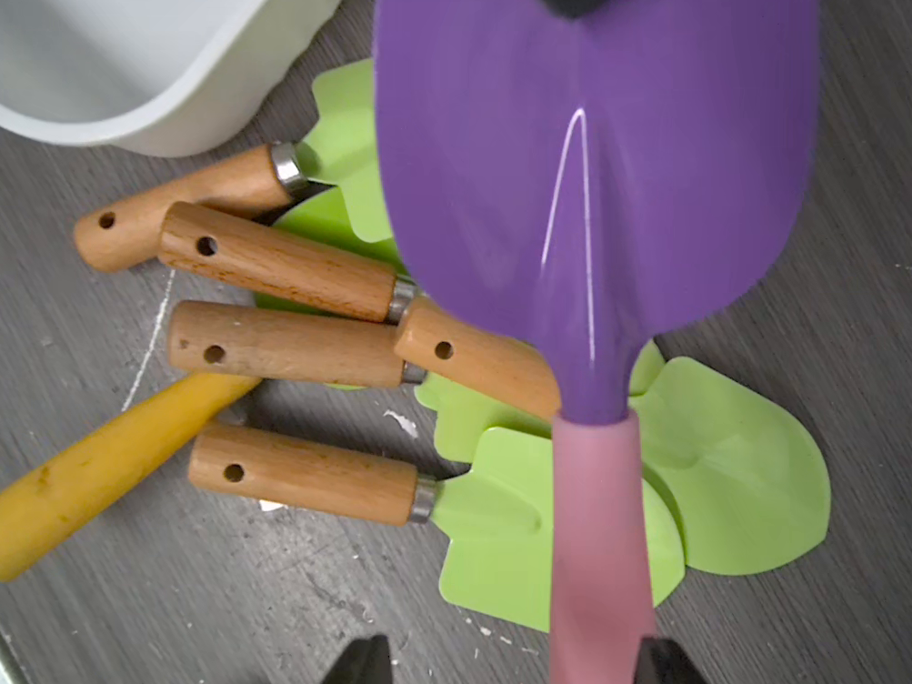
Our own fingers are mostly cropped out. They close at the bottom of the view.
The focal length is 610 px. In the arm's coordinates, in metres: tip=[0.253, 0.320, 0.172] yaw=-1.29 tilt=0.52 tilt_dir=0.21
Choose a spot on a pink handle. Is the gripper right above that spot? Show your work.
Pink handle: at (595, 621)
Where the gripper would land: (512, 481)
Error right in the picture ≈ 0.012 m
Error up in the picture ≈ 0.002 m
Picture right, in the arm's axes = (cos(yaw), sin(yaw)) = (cos(-1.29), sin(-1.29)) = (0.277, -0.961)
Picture up, in the arm's axes = (-sin(yaw), cos(yaw)) = (0.961, 0.277)
Move = error right * picture right + error up * picture up = 0.012 * (0.277, -0.961) + 0.002 * (0.961, 0.277) = (0.005, -0.011) m
Target = tip + move = (0.253, 0.320) + (0.005, -0.011) = (0.258, 0.309) m
Distance to move = sqrt(0.005^2 + (-0.011)^2) = 0.012 m
Lined up (within 0.02 m)? 0.012 < 0.02, so yes
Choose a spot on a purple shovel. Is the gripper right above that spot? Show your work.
Purple shovel: at (590, 148)
Where the gripper would land: (512, 481)
Error right in the picture ≈ 0.010 m
Error up in the picture ≈ 0.076 m
Picture right, in the arm's axes = (cos(yaw), sin(yaw)) = (cos(-1.29), sin(-1.29)) = (0.277, -0.961)
Picture up, in the arm's axes = (-sin(yaw), cos(yaw)) = (0.961, 0.277)
Move = error right * picture right + error up * picture up = 0.010 * (0.277, -0.961) + 0.076 * (0.961, 0.277) = (0.076, 0.011) m
Target = tip + move = (0.253, 0.320) + (0.076, 0.011) = (0.329, 0.331) m
Distance to move = sqrt(0.076^2 + 0.011^2) = 0.077 m
Lined up (within 0.02 m)? 0.077 >= 0.02, so no
